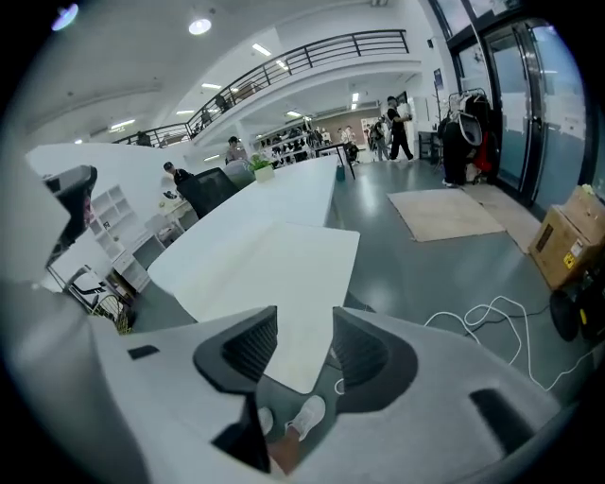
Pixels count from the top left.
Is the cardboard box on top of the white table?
No, it's on the floor.
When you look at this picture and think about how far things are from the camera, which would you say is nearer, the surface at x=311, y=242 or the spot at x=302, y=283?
The spot at x=302, y=283.
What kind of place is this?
It looks like a bright, open indoor workspace with white desks, a grey floor and an upper balcony.
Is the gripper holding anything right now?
No, its jaws look empty.
